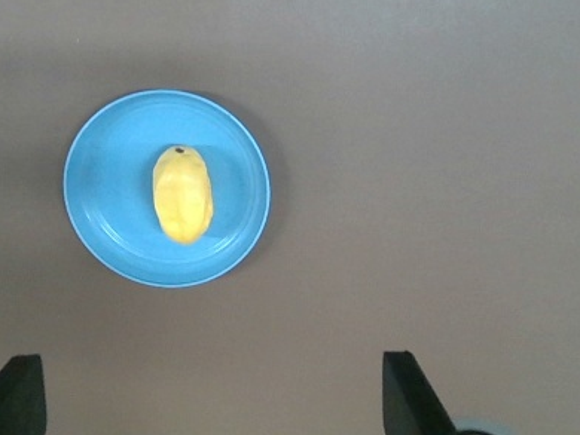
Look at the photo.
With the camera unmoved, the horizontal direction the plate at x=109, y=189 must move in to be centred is right.
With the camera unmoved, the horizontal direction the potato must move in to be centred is right.
